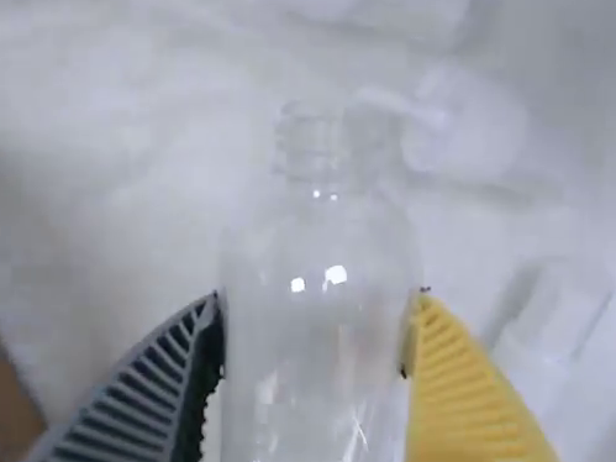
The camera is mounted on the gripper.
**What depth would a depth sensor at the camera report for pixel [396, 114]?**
Approx. 13.2 centimetres.

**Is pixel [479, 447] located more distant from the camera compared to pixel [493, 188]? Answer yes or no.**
No.

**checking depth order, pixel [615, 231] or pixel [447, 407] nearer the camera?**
Pixel [447, 407].

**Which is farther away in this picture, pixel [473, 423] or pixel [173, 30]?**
Pixel [173, 30].

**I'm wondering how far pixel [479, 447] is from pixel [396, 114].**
Approx. 7.6 centimetres.

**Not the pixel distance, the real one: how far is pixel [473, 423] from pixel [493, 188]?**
Approx. 7.3 centimetres.

